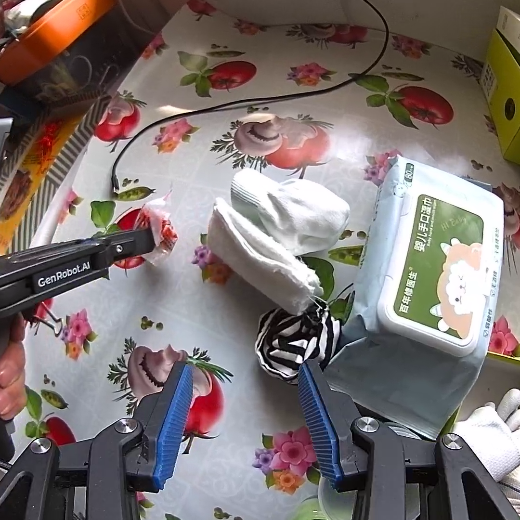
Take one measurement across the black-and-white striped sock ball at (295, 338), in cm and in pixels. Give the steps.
True size ~ 6.1 cm
Opposite edges: (258, 362), (333, 316)
Size in pixels = sqrt((333 - 258)**2 + (362 - 316)**2) = 88 px
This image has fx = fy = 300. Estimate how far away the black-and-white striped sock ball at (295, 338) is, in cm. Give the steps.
Depth = focal length * true size / size in pixels = 300 * 6.1 / 88 = 20.8 cm
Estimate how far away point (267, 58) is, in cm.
31.1
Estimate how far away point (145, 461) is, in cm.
6.9
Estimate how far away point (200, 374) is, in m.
0.23
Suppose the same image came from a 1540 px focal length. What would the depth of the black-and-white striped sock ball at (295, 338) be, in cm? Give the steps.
Depth = focal length * true size / size in pixels = 1540 * 6.1 / 88 = 106.8 cm
